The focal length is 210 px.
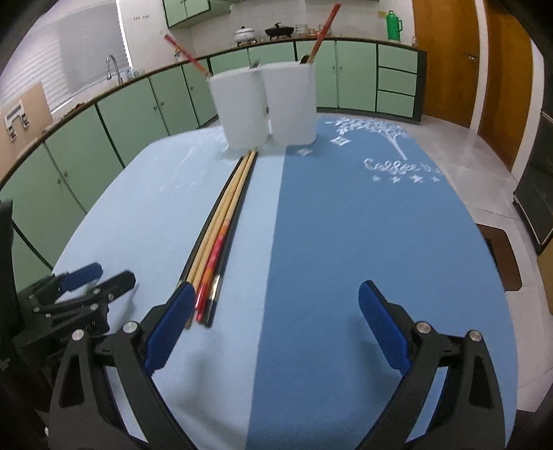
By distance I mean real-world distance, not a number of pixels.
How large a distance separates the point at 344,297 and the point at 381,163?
0.192 meters

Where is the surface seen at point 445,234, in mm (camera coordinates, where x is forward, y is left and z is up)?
(158, -163, -7)

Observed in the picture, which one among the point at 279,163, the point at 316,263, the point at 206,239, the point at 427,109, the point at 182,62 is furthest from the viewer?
the point at 427,109

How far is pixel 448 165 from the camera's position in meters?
1.073

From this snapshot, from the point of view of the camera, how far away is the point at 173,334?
78mm

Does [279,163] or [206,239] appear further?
[279,163]

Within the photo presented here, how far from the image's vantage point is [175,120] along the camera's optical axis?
1505 millimetres

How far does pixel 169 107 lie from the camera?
4.563 ft

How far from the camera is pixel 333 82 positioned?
1.561 m

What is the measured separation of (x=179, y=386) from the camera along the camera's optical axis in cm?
10.4

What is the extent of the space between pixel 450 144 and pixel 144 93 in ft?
8.291

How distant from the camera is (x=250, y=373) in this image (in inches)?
4.35

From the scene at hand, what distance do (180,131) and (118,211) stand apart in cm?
169.2

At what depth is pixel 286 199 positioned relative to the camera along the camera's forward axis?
0.216 metres

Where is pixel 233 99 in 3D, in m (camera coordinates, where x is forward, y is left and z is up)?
(0.251, 0.060, 0.175)

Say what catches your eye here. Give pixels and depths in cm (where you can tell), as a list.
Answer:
- cups (266,103): 26.0 cm
- red chopstick (323,31)

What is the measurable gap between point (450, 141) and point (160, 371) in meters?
2.228

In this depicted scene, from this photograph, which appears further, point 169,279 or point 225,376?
point 169,279
